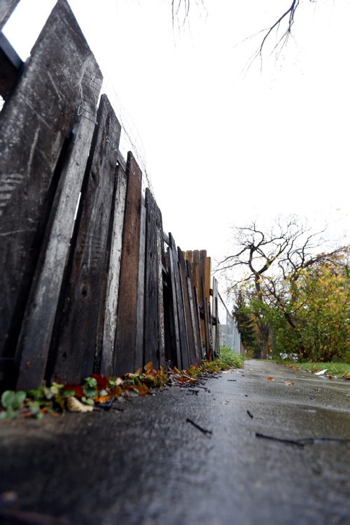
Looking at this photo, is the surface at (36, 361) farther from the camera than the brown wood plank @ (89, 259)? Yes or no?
no
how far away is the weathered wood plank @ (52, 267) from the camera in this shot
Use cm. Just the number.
163.3
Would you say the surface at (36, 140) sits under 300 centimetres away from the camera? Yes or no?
yes
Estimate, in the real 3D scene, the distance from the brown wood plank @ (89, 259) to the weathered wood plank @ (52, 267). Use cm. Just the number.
28.9
